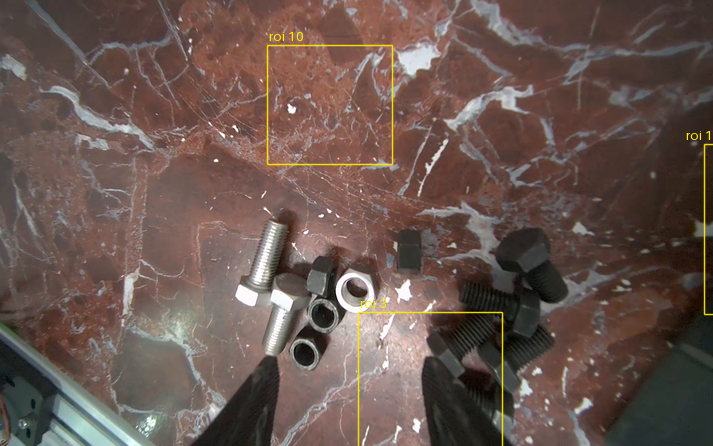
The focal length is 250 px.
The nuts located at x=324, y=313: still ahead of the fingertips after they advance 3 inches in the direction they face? no
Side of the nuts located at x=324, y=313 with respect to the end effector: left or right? left
